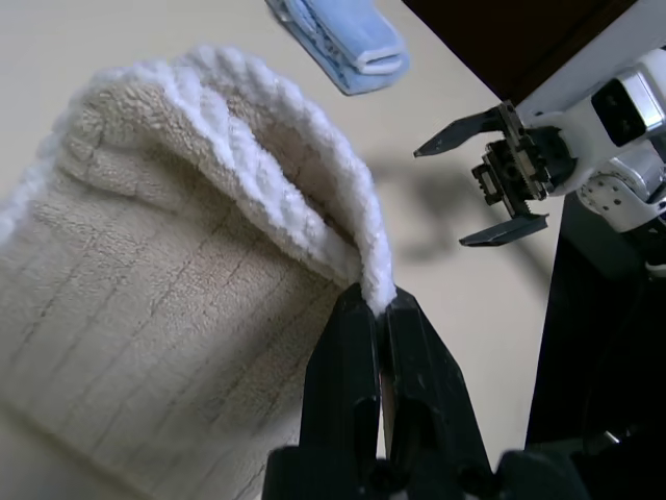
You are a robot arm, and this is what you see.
Which one is deeper in the image, pixel (218, 367) or pixel (24, 21)?
pixel (24, 21)
what is distance of pixel (87, 161) to the camera
Report lengths in inches.
4.4 inches
So which is further, pixel (290, 400) or pixel (384, 152)?
pixel (384, 152)
What is the distance between the camera and pixel (126, 303)? Report lengths in inches.
4.9 inches
Say how far pixel (94, 371) is from pixel (384, 152). Report lengths in inches.
13.8 inches
What's the camera's distance to pixel (94, 371)? Report lengths in inches.
5.1 inches
Give the 3D distance separating pixel (290, 400) and pixel (218, 367). Report lengths in inches.
1.0 inches
Give the 3D distance separating pixel (87, 161) and pixel (126, 303). Report lengths in inches.
1.7 inches
